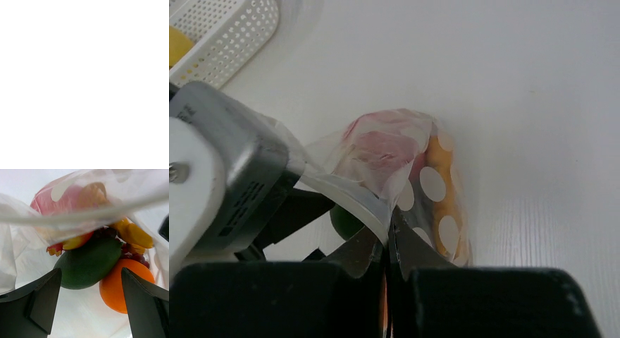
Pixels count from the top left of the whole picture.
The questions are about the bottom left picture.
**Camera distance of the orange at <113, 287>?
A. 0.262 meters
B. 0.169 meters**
B. 0.169 meters

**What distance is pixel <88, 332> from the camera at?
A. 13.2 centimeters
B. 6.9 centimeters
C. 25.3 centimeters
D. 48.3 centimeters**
C. 25.3 centimeters

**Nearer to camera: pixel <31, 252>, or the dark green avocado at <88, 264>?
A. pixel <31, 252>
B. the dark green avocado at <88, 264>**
B. the dark green avocado at <88, 264>

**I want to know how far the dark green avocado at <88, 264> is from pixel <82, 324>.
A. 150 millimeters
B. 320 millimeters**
A. 150 millimeters

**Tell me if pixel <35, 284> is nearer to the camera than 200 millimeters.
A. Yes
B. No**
A. Yes

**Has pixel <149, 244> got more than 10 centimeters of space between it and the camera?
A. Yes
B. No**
A. Yes

